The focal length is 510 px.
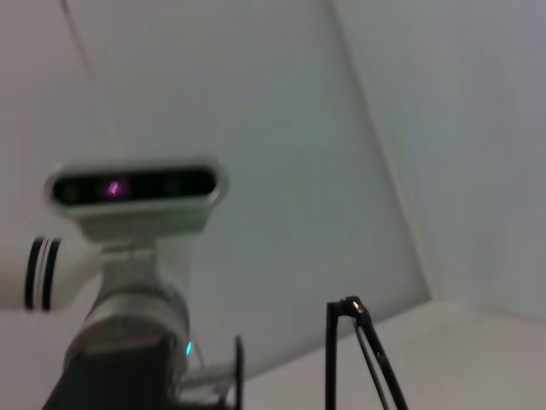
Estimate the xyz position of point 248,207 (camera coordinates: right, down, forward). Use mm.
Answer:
(-44, 2, 747)

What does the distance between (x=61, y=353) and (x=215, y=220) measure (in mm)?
263

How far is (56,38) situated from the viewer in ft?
2.206

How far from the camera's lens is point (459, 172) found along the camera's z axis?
25.65 inches

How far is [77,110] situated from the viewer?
67.9 centimetres

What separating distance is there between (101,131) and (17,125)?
9.9 cm

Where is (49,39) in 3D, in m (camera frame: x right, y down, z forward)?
(-0.294, -0.214, 0.670)

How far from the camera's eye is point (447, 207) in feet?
2.292

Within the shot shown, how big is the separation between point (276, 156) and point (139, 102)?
0.205 metres

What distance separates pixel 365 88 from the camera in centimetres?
78.5

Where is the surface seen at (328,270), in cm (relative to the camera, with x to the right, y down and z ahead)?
(7.6, 9.7, 78.2)

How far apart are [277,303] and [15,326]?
1.139ft

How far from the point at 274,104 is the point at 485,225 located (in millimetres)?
334

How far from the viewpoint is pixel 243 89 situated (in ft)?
2.441

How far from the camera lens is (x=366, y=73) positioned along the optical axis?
2.529 feet

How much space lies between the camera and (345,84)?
78.8 cm

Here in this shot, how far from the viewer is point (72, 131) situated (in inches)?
26.65

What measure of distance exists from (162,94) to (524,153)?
459mm
